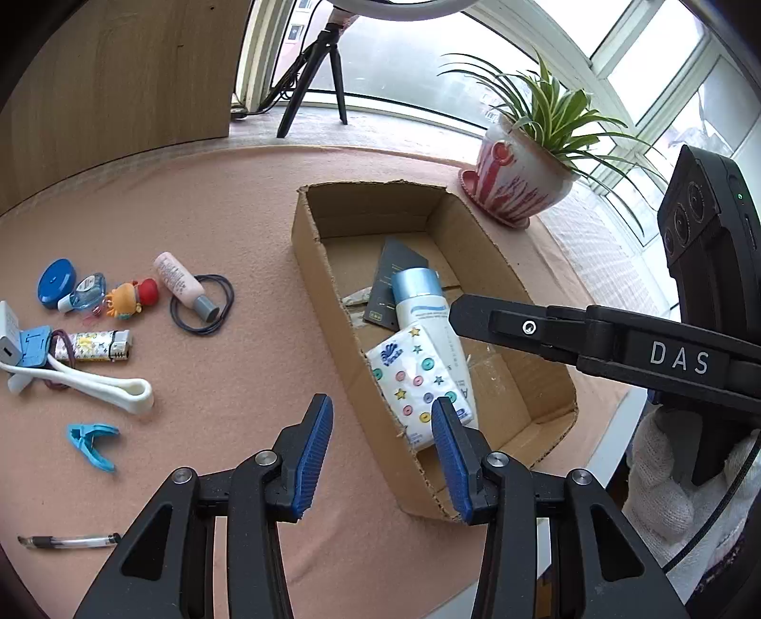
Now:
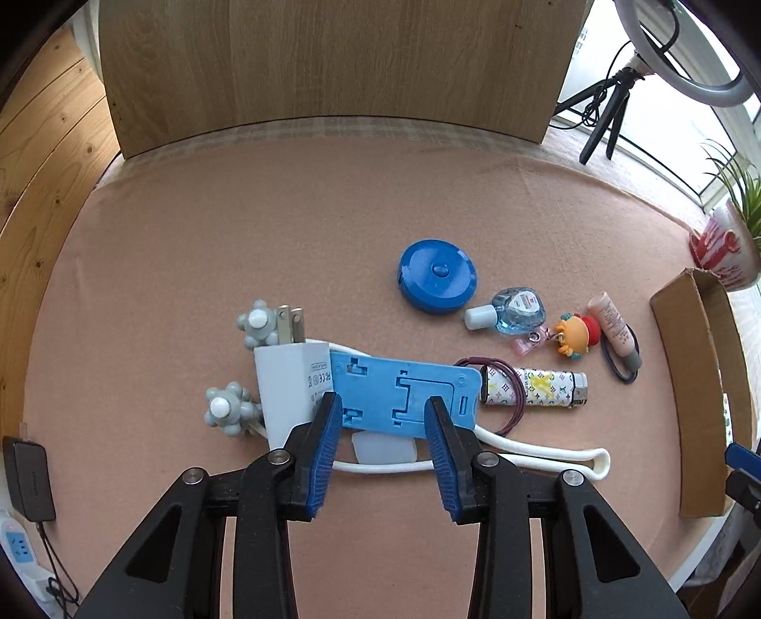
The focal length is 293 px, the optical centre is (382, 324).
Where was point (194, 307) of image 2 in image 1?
out of view
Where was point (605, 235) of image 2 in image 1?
[245, 196]
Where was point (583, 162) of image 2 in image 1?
[281, 136]
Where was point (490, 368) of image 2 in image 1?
[60, 335]
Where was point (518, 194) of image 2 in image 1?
[151, 196]
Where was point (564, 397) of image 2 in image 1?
[102, 351]
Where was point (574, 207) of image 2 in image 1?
[215, 183]
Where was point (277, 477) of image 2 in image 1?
on the gripper
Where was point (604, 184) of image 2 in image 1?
[291, 147]
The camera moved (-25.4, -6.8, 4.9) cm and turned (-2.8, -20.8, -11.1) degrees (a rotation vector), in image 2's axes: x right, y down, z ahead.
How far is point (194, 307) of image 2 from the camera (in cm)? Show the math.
Match in image 1: out of view, so can't triangulate
Depth ≈ 15.8 cm
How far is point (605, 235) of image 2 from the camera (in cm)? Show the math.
Match in image 1: (245, 196)
Lens distortion: too large to triangulate
Depth ≈ 23.7 cm
